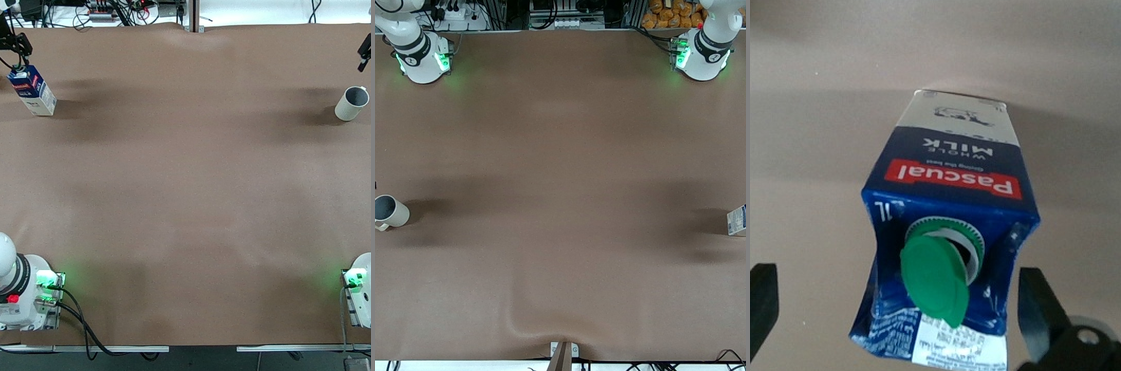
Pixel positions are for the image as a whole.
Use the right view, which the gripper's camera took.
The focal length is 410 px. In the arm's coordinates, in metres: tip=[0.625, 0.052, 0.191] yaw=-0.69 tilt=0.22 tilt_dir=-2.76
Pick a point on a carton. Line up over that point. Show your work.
Carton: pixel (949, 256)
Where the gripper would land: (899, 288)
Gap right in the picture ≈ 0.021 m
Gap up in the picture ≈ 0.024 m
Picture right, in the arm's axes = (cos(yaw), sin(yaw)) = (cos(-0.69), sin(-0.69)) = (0.771, -0.637)
Picture up, in the arm's axes = (-sin(yaw), cos(yaw)) = (0.637, 0.771)
Move = gap right * picture right + gap up * picture up = 0.021 * (0.771, -0.637) + 0.024 * (0.637, 0.771) = (0.031, 0.005) m
Goal = tip + move = (0.625, 0.052) + (0.031, 0.005) = (0.656, 0.057) m
Distance to move = sqrt(0.031^2 + 0.005^2) = 0.031 m
Lined up already (within 0.02 m)? 0.031 >= 0.02, so no
